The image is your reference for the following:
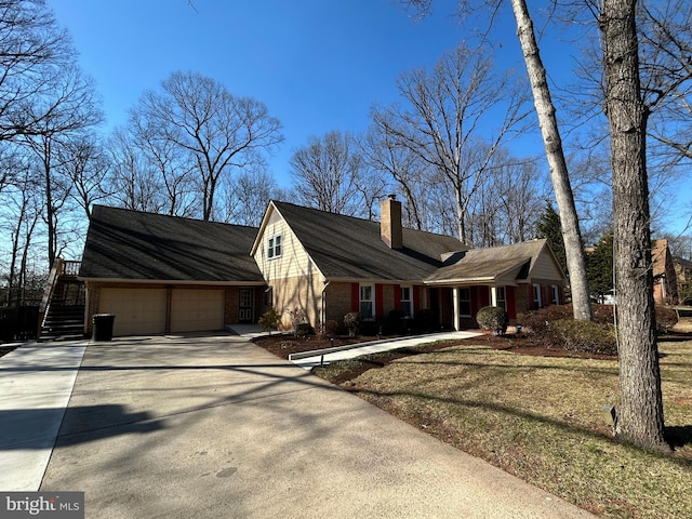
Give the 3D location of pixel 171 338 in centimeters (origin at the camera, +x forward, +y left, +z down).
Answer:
(1369, 681, 310)

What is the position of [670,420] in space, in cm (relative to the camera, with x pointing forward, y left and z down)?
(461, -427, 211)

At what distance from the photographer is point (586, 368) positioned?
7496 millimetres

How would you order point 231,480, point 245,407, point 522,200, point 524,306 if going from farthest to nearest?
point 522,200
point 524,306
point 245,407
point 231,480

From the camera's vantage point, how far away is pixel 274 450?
4.14m

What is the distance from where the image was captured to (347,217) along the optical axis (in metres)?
20.4

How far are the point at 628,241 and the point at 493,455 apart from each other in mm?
2912

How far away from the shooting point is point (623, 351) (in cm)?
409

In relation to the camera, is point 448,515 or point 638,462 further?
point 638,462

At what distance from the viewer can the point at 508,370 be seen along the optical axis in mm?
7477

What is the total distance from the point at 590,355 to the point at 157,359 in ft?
37.4

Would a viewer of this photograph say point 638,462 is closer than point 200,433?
Yes

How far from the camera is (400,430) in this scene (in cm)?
472

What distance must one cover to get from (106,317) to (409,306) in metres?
12.1

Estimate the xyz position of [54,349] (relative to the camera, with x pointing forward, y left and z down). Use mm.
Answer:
(11062, 9189, 2847)

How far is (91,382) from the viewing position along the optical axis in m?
7.25

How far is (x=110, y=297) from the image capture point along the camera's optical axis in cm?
1470

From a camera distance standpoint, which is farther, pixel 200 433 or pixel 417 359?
pixel 417 359

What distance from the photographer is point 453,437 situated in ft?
14.6

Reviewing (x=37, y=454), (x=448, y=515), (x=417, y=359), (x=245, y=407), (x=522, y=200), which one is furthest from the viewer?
(x=522, y=200)

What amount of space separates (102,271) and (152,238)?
445 centimetres

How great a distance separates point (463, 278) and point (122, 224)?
1697cm

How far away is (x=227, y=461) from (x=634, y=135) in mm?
6022
